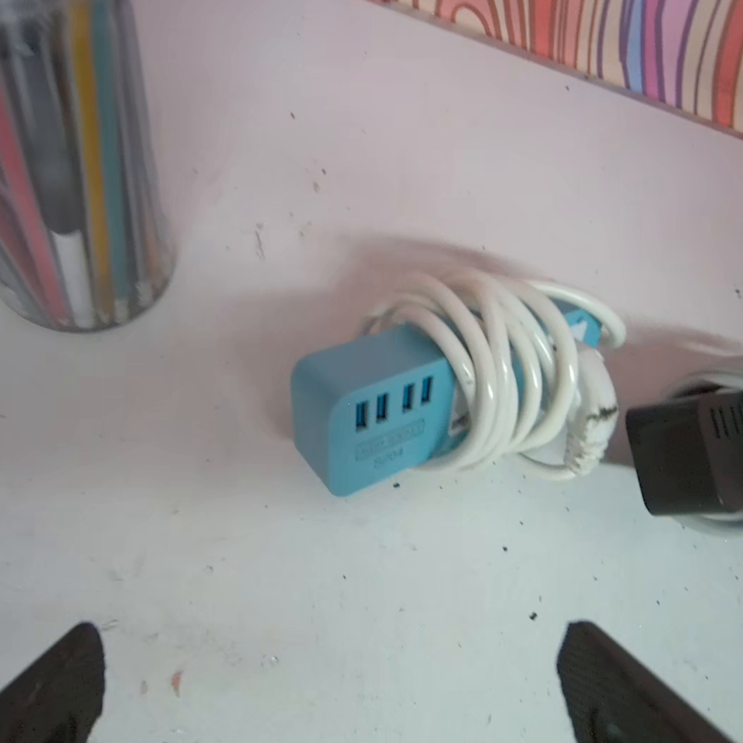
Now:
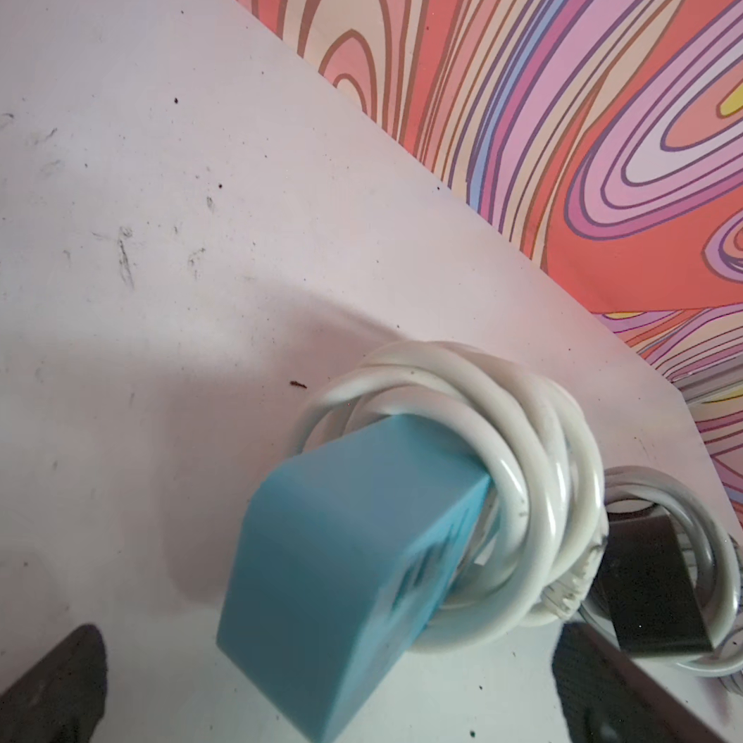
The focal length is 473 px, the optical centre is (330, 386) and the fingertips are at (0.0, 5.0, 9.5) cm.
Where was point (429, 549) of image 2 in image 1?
[382, 396]
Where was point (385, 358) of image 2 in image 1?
[400, 287]
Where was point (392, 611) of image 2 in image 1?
[358, 429]
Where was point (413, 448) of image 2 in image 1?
[398, 342]
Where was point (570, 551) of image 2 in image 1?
[552, 418]
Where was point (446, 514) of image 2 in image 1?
[396, 377]
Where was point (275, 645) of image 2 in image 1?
[307, 445]
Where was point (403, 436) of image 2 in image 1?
[394, 333]
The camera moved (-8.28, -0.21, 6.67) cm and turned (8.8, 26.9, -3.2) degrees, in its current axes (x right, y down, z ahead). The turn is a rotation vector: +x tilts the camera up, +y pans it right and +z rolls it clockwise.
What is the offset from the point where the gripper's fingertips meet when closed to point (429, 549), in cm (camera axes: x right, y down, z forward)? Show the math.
Match in image 1: (382, 396)
Lens distortion: small
With the camera's turn undone = (382, 396) rotated by (-8.8, -26.9, 3.2) degrees = (148, 470)
Parallax in x = 148 - 429 = -281 px
Pixels from centre = 148 - 330 = -182 px
Depth = (focal length × move right - pixels from centre × move ahead) / parallax = (473 × (-8.28) - (-182) × 6.67) / (-281) = (-3916.44 - (-1213.94)) / (-281) = -2702.5 / (-281) = 9.6 cm
Right of the camera ≈ 2.0 cm
Down from the camera ≈ 3.1 cm
From the fingertips = (right, down, depth) - fingertips = (2.0, 3.1, 9.6) - (0.0, 5.0, 9.5) = (2.0, -1.9, 0.1) cm
Between the fingers? maybe
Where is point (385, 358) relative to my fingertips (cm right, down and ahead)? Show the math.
Match in image 1: (400, 287)
Lens distortion: small
With the camera's turn undone = (400, 287) rotated by (-8.8, -26.9, 3.2) degrees = (176, 358)
Parallax in x = 176 - 385 = -209 px
Pixels from centre = 176 - 330 = -154 px
Depth = (focal length × move right - pixels from centre × move ahead) / parallax = (473 × (-8.28) - (-154) × 6.67) / (-209) = (-3916.44 - (-1027.18)) / (-209) = -2889.26 / (-209) = 13.8 cm
Right of the camera = (x - centre x) × depth / focal length = (385 - 330) × 13.8 / 473 = 1.6 cm
Down from the camera = (y - centre y) × depth / focal length = (358 - 386) × 13.8 / 473 = -0.8 cm
From the fingertips = (right, down, depth) - fingertips = (1.6, -0.8, 13.8) - (0.0, 5.0, 9.5) = (1.6, -5.8, 4.3) cm
Between the fingers? no
